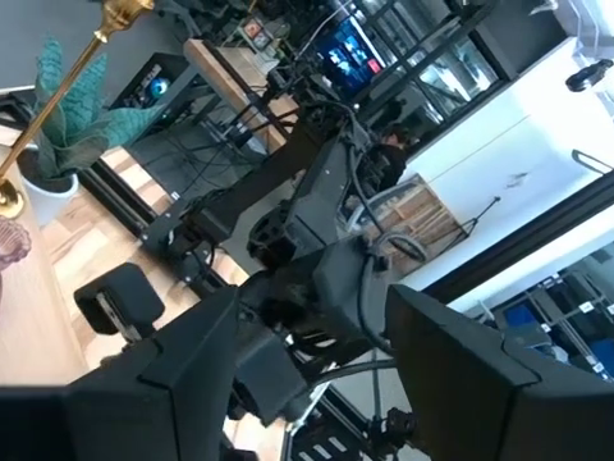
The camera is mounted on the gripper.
[request] Please tell me whether point column 516, row 389 or point column 532, row 181 is farther from the camera.
[reply] point column 532, row 181
[request] If I'm looking through this camera, how far away is point column 175, row 382, in m?
[reply] 0.06 m
[request] is the camera less than 3 m away from point column 261, row 110
Answer yes or no.
[reply] yes
[request] How far from point column 357, row 287 is point column 585, row 121, in m?
[reply] 5.17 m
